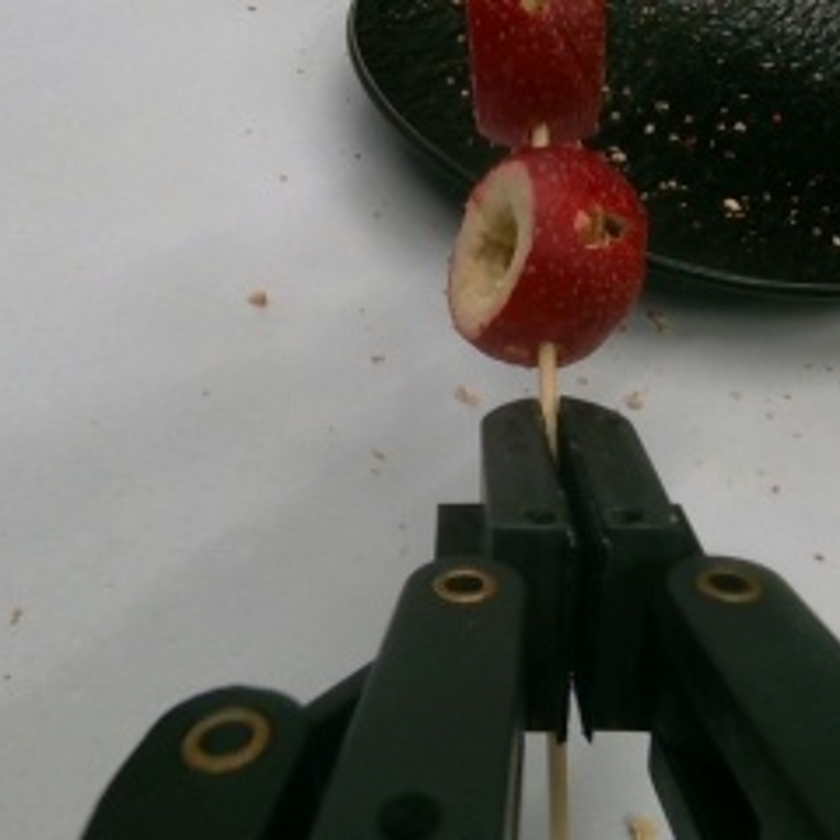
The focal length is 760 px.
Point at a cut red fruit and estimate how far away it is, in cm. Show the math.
Pixel: (554, 236)
Edge pixels: (547, 148), (547, 341)
Apparent size = 341 - 148 = 193 px
Actual size ~ 2.2 cm
Distance from the camera = focal length * actual size / apparent size = 760 * 2.2 / 193 = 8.7 cm
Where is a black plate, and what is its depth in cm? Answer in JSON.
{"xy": [817, 148], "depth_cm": 23.7}
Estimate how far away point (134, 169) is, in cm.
20.0
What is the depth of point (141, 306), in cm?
17.1
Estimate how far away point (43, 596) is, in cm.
12.8
